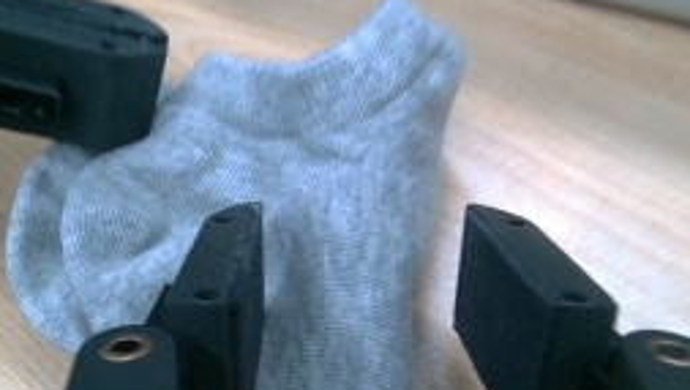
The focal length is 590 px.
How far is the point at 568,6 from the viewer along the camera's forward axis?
16.6 centimetres

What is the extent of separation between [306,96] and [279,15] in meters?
0.091

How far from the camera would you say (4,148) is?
0.548ft

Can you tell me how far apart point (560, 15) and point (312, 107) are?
0.095 meters

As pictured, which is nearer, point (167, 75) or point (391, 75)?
point (391, 75)

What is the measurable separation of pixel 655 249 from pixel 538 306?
0.214 ft

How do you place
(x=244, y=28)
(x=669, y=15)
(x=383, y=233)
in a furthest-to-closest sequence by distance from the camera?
(x=244, y=28) → (x=669, y=15) → (x=383, y=233)

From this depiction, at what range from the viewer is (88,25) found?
0.107 meters

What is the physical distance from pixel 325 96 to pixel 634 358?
61 mm

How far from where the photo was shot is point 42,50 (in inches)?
3.84

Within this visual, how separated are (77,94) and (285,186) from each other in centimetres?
4.0

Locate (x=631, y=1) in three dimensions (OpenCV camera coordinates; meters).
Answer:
(0.072, -0.049, 0.156)

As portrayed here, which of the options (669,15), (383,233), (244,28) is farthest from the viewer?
(244,28)

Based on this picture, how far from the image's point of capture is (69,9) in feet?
0.358

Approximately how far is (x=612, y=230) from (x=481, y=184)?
0.029 metres

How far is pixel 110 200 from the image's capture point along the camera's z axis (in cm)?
10.2

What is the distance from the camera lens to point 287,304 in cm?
9.4

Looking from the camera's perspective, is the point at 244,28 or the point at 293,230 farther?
the point at 244,28

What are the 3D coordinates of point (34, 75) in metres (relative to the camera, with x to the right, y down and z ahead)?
(-0.053, -0.020, 0.099)

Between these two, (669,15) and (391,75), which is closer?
(391,75)

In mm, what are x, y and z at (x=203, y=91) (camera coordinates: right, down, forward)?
(-26, -19, 110)

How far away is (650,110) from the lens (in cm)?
14.3

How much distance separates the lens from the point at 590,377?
0.069m
